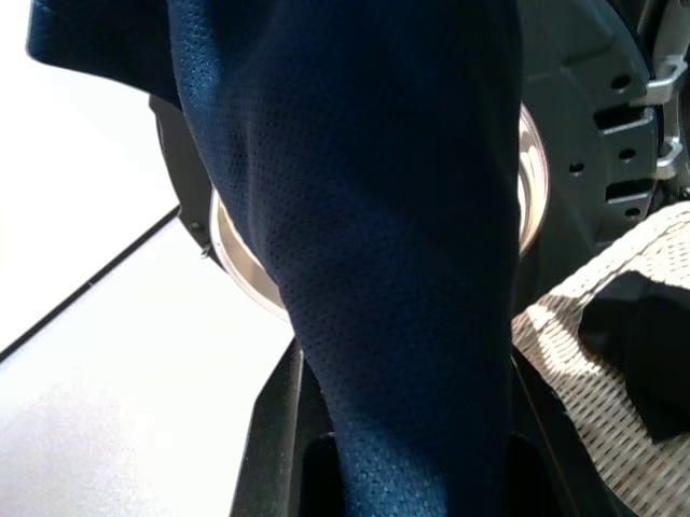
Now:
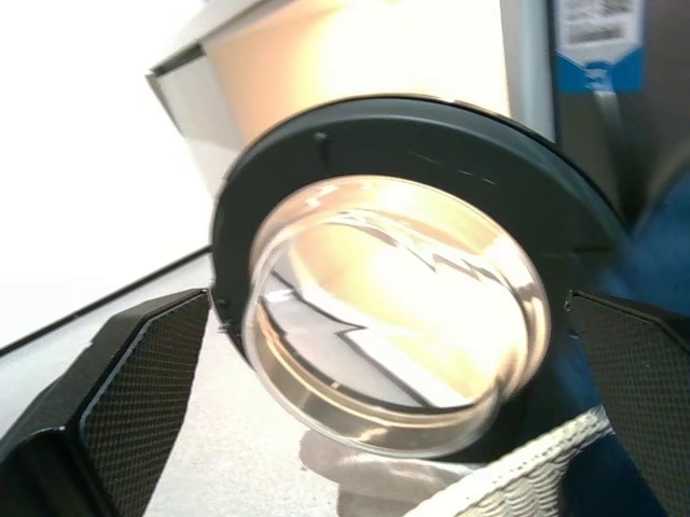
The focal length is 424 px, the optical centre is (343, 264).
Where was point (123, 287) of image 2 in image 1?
[126, 247]
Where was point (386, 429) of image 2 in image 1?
hidden
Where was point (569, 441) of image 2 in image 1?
[585, 288]
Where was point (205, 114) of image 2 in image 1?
hidden
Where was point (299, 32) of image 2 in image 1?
out of view
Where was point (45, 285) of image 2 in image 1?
[50, 261]
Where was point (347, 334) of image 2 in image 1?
hidden
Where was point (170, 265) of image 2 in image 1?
[166, 215]
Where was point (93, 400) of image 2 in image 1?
on the gripper
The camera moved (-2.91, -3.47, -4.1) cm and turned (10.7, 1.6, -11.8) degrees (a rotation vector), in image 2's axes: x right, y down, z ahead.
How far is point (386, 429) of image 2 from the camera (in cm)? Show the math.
In image 1: hidden, so can't triangulate
Depth by eye ~ 43.2 cm
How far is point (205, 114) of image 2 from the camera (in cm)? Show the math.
In image 1: hidden, so can't triangulate
Depth by eye ~ 118.5 cm
